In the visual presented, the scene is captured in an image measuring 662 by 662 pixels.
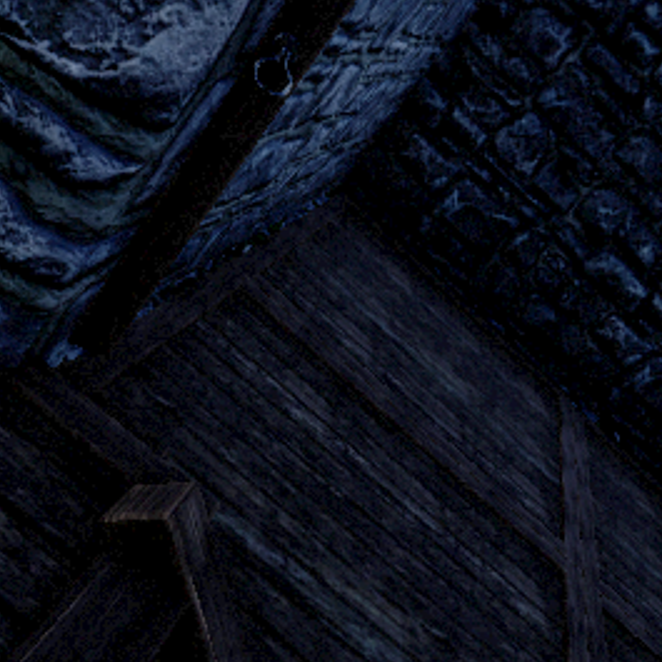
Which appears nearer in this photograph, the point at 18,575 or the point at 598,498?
the point at 18,575

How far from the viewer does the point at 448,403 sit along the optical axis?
5.71 m

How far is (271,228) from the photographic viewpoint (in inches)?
238

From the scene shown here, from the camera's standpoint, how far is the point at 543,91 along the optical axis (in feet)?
24.5

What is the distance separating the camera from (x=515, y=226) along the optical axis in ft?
26.1

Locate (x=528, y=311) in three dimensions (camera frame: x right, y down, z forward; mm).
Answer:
(1983, -136, 8160)

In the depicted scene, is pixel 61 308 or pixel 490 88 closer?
pixel 61 308

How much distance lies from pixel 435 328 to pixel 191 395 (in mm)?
3468

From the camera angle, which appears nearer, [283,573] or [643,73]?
[283,573]

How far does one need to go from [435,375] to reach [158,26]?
4.46 m

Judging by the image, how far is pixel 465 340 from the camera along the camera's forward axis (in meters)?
7.06

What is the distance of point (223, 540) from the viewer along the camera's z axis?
10.1 feet

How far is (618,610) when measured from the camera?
195 inches

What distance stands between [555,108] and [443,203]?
4.11ft

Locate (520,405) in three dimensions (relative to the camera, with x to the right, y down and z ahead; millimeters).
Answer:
(1614, 679, 6769)

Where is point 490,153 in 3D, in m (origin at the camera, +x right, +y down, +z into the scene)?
(1.48, -1.56, 7.76)

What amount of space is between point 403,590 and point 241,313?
6.10 feet

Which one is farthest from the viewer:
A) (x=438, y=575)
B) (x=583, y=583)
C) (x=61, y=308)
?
(x=583, y=583)

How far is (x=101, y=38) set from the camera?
5.77 feet

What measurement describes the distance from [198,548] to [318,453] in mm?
2075

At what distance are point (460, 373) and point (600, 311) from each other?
237cm

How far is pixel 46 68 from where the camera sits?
1796 millimetres

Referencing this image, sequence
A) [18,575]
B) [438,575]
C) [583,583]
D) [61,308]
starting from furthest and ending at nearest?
[583,583] → [438,575] → [61,308] → [18,575]
